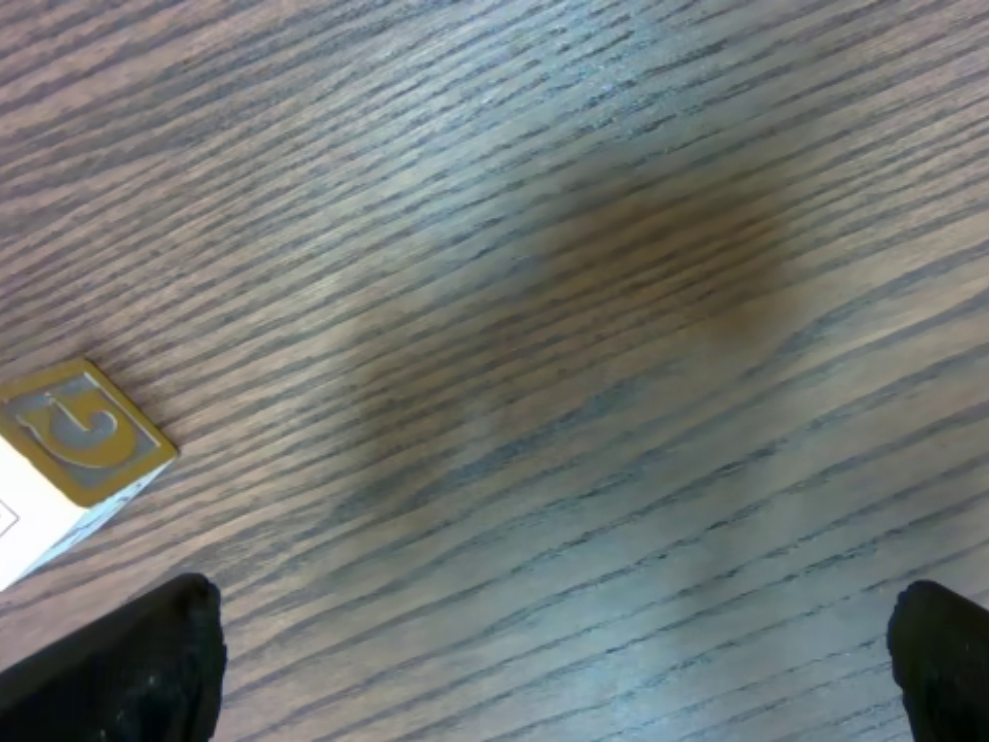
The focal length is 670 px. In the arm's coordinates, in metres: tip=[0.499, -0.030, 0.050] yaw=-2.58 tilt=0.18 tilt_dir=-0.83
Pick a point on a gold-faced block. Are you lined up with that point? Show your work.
Gold-faced block: pixel (44, 464)
Spot straight below the gripper: (581, 465)
Gap right in the picture ≈ -0.098 m
Gap up in the picture ≈ 0.009 m
Picture right, in the arm's axes = (cos(yaw), sin(yaw)) = (cos(-2.58), sin(-2.58)) = (-0.846, -0.533)
Picture up, in the arm's axes = (-sin(yaw), cos(yaw)) = (0.533, -0.846)
Move = gap right × picture right + gap up × picture up = -0.098 × (-0.846, -0.533) + 0.009 × (0.533, -0.846) = (0.088, 0.045) m
New position = tip + move = (0.499, -0.030) + (0.088, 0.045) = (0.587, 0.015) m
Length of the move = √(0.088² + 0.045²) = 0.099 m
Lined up (within 0.02 m)? 0.099 ≥ 0.02, so no
